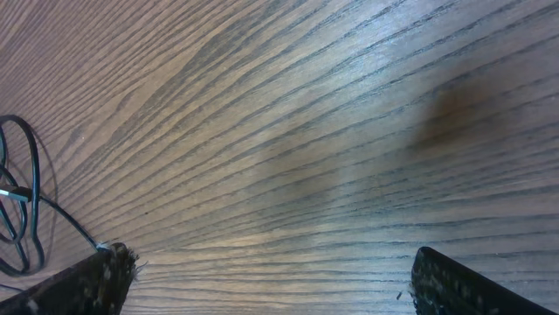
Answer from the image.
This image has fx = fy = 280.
Q1. What distance separates the spot at pixel <520, 193> from the camera (inches)? Tell me briefly.
A1. Looks like 4.7in.

Q2. If I'm looking through this camera, how far away is the spot at pixel <436, 77> (inches)? Tell me briefly.
A2. Estimated at 4.8in.

Q3. In this picture, how far from the camera is the spot at pixel <406, 104> (inches)? Tell me briefly.
A3. Depth: 5.1in.

Q4. Identify the one closer to the camera: the spot at pixel <122, 203> or the spot at pixel <553, 228>. Answer in a sentence.
A4. The spot at pixel <553, 228> is closer to the camera.

Q5. Which is farther from the spot the photo was taken from, the spot at pixel <120, 283> or the spot at pixel <377, 67>? Tell me briefly.
A5. Farther: the spot at pixel <377, 67>

Q6. Give the 3D distance separating the spot at pixel <406, 104> and the spot at pixel <377, 67>. [inches] Tell me briefly.
A6. Best guess: 0.8in.

